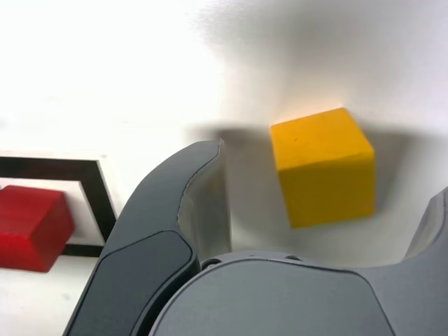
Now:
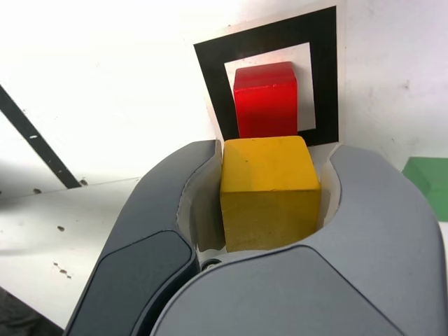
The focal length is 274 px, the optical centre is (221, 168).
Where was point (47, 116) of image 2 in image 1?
out of view
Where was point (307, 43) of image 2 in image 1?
[78, 181]
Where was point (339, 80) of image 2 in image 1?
[117, 216]
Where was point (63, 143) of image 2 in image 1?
out of view
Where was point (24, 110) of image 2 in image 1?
out of view
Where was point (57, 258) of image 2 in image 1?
out of view
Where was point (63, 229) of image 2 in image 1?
out of view
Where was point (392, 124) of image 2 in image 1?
hidden
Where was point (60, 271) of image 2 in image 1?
out of view
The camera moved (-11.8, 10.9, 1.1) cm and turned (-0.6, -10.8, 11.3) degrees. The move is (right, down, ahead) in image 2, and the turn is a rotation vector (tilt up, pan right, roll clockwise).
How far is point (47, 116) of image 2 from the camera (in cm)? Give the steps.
Match in image 1: out of view, so can't triangulate
Depth by eye ≈ 24.5 cm
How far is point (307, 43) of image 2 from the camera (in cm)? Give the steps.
Match in image 1: (78, 181)
Lens distortion: small
Without the rotation = (78, 181) rotated by (0.6, 10.8, -11.3) degrees = (143, 198)
Shift in x = 143 − 307 = -164 px
Pixels from centre = 143 − 221 = -78 px
Depth = (focal length × move right − pixels from centre × move ahead) ÷ shift = (274 × (-11.8) − (-78) × 1.1) ÷ (-164) = (-3233.2 − (-85.8)) ÷ (-164) = -3147.4 ÷ (-164) = 19.2 cm
